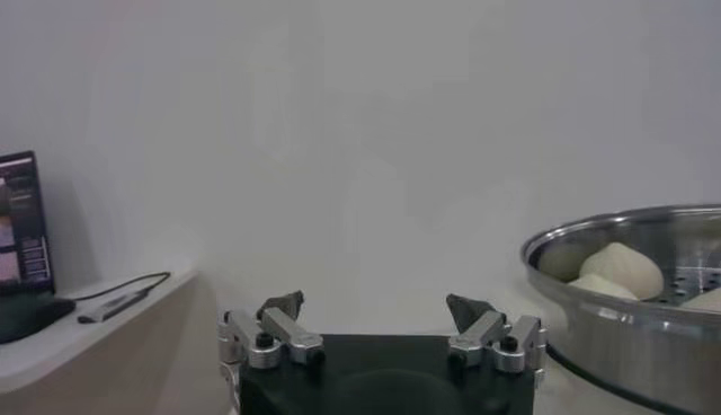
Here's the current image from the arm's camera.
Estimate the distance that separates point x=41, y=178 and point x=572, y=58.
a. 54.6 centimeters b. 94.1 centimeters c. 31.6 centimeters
b
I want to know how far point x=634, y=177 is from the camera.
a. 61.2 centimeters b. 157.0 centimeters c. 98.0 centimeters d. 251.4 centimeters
a
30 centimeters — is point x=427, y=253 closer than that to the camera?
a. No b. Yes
a
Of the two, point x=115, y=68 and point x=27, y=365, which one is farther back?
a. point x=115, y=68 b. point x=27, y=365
a
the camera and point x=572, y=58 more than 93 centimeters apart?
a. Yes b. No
b
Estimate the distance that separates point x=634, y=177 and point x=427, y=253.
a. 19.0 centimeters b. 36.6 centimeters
b
